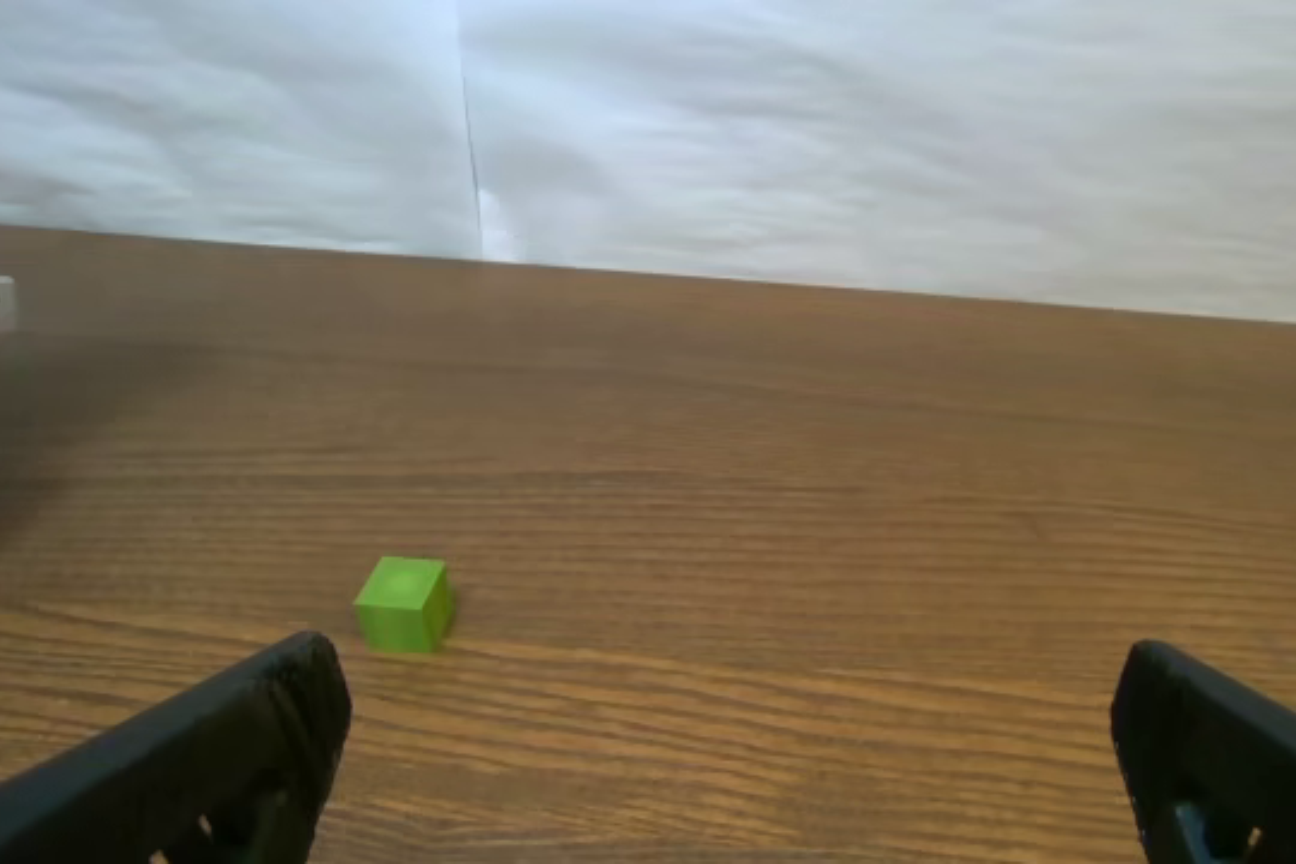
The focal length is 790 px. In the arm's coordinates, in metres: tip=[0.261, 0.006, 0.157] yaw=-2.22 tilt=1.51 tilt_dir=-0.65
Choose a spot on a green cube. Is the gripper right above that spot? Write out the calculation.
Green cube: pixel (404, 603)
Spot straight below the gripper: below the picture
Offset right in the picture ≈ -0.120 m
Offset up in the picture ≈ 0.153 m
Picture right, in the arm's axes = (cos(yaw), sin(yaw)) = (cos(-2.22), sin(-2.22)) = (-0.605, -0.797)
Picture up, in the arm's axes = (-sin(yaw), cos(yaw)) = (0.797, -0.605)
Move = offset right · picture right + offset up · picture up = -0.120 · (-0.605, -0.797) + 0.153 · (0.797, -0.605) = (0.195, 0.003) m
New position = tip + move = (0.261, 0.006) + (0.195, 0.003) = (0.456, 0.009) m
Distance to move = √(0.195² + 0.003²) = 0.195 m
Lined up (within 0.02 m)? 0.195 ≥ 0.02, so no
